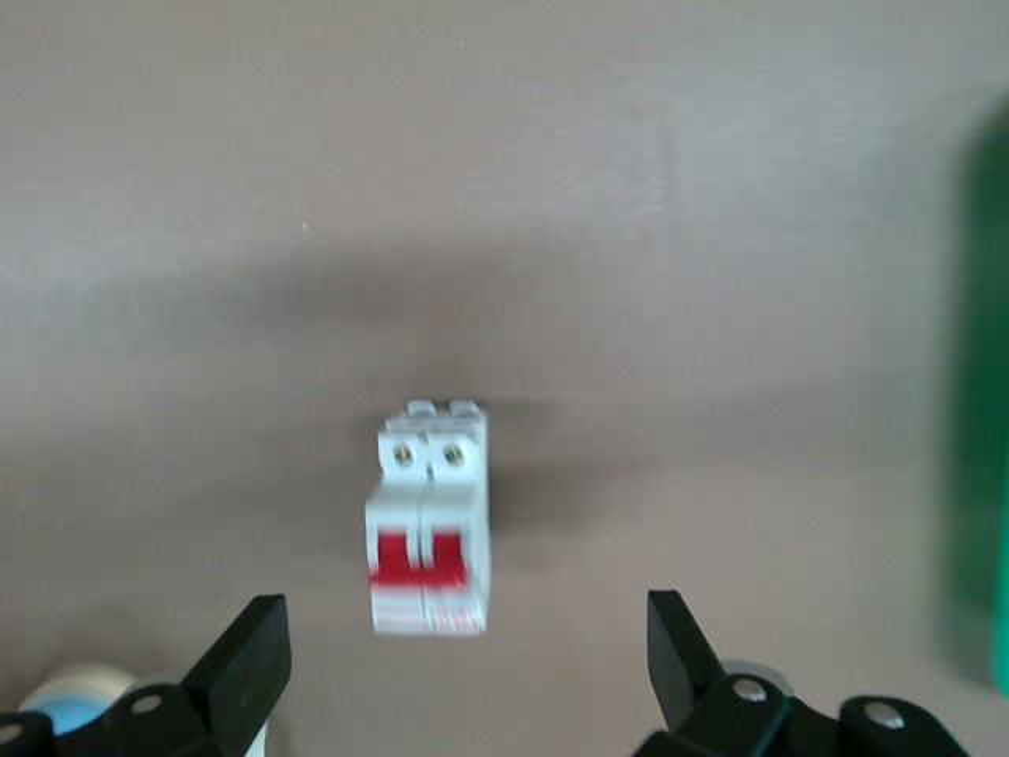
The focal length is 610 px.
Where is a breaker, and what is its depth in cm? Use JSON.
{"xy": [426, 513], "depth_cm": 19.6}
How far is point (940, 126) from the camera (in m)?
0.221
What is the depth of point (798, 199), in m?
0.229
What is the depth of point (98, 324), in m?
0.247
